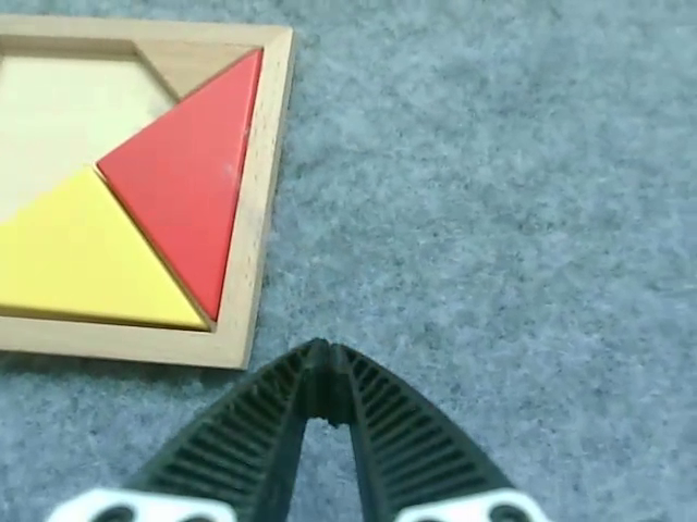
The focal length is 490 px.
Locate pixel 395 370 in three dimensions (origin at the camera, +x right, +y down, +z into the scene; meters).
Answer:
(0.010, 0.033, 0.147)

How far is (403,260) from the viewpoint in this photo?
0.511ft

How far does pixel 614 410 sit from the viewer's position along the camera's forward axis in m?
0.142

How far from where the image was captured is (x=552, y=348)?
14.7 cm

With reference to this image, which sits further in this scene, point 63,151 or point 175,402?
point 63,151

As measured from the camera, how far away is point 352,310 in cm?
15.2

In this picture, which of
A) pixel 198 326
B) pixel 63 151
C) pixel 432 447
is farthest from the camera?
pixel 63 151

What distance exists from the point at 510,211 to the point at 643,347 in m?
0.056

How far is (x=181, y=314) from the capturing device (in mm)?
144

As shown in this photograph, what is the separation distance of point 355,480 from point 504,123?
124 mm

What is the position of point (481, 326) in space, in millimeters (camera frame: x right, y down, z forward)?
(37, 20, 149)

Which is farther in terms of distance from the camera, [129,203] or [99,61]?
[99,61]

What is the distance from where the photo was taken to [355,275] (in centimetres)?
15.5

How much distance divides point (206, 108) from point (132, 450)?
0.357 ft

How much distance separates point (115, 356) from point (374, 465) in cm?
9.3

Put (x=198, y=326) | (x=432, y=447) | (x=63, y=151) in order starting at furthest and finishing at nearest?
(x=63, y=151) > (x=198, y=326) > (x=432, y=447)

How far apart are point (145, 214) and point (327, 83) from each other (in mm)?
77

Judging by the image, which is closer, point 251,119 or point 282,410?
point 282,410

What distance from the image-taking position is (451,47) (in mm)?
179

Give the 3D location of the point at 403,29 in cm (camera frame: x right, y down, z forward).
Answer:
(1.6, -8.5, 18.2)

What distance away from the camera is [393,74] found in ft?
0.577

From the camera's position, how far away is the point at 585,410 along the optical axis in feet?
0.465

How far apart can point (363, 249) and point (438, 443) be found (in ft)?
0.254
